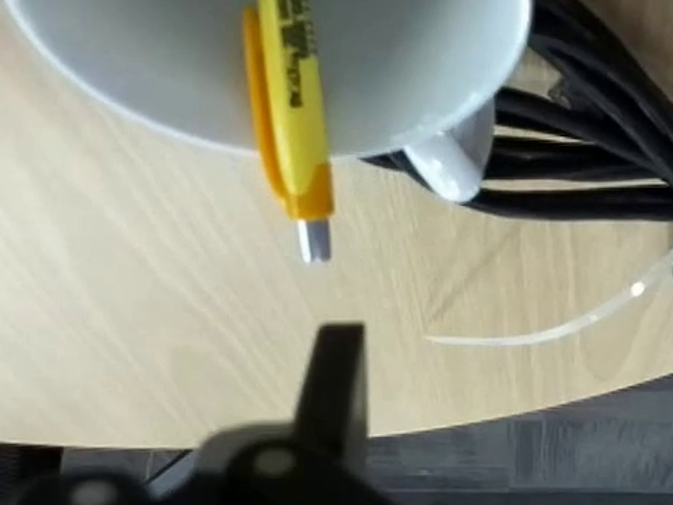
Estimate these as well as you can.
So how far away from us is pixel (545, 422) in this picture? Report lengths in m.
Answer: 2.687 m.
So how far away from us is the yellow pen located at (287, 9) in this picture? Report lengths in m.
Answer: 0.202 m.
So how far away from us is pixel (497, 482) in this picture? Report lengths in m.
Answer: 3.188 m.
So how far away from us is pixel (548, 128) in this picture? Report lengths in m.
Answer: 0.303 m.
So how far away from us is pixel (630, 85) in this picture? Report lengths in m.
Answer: 0.282 m.
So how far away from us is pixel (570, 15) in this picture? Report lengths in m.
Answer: 0.281 m.
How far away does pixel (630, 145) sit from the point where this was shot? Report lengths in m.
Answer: 0.302 m.
